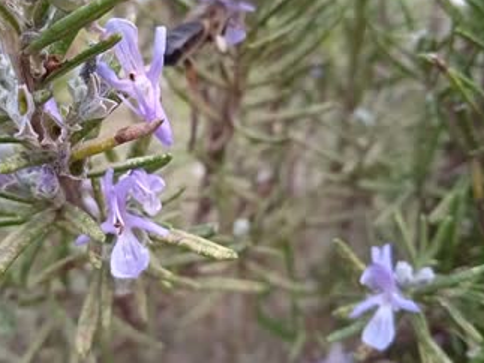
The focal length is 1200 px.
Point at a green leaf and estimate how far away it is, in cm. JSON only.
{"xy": [96, 11], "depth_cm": 16.2}
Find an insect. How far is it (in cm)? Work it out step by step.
Pixel: (197, 33)
Edge pixels: (164, 60), (227, 9)
Size in pixels = √((227 - 164)² + (60 - 9)²) = 81 px
True size ≈ 1.4 cm
Distance = focal length · true size / size in pixels = 1200 · 1.4 / 81 = 20.7 cm
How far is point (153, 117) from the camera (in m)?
0.174
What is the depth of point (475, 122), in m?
0.221
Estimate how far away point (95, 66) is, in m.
0.174
